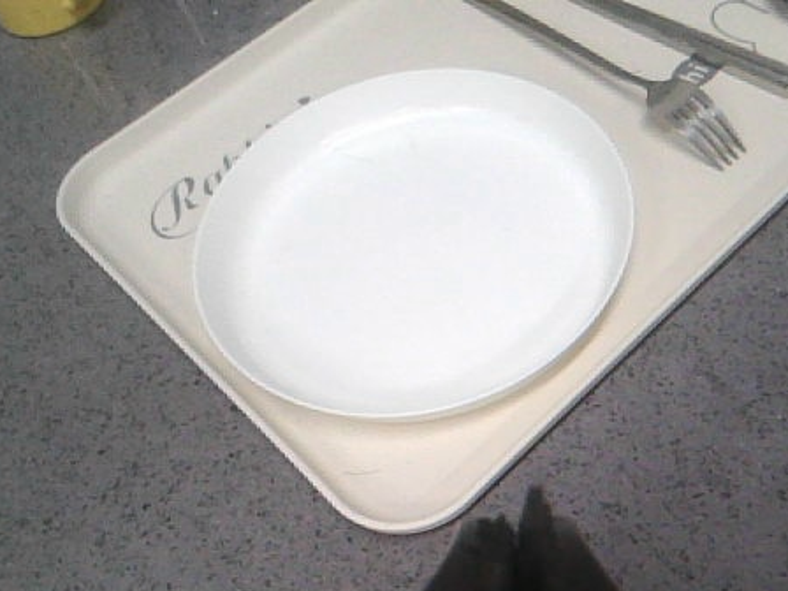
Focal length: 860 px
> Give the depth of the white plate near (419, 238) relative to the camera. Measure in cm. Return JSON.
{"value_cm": 38}
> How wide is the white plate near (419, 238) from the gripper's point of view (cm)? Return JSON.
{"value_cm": 18}
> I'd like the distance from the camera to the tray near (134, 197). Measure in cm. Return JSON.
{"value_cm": 41}
